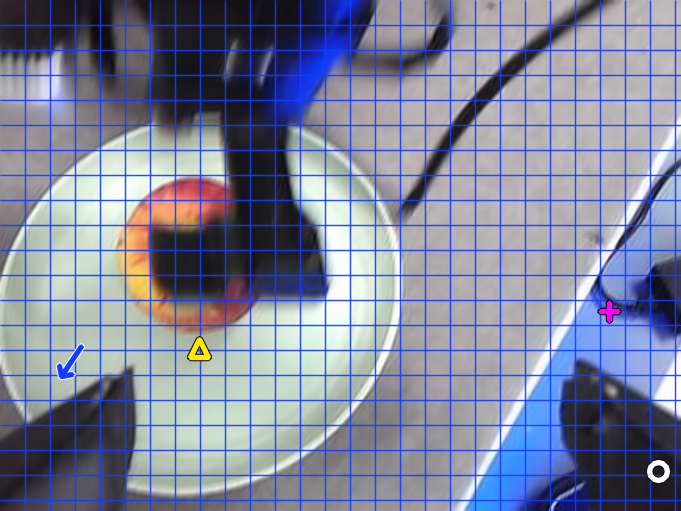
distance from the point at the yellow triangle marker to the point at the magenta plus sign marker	887 millimeters
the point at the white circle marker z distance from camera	102 millimeters
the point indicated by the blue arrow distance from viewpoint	436 millimeters
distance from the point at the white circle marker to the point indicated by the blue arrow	378 millimeters
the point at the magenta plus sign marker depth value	1202 millimeters
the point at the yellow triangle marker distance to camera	434 millimeters
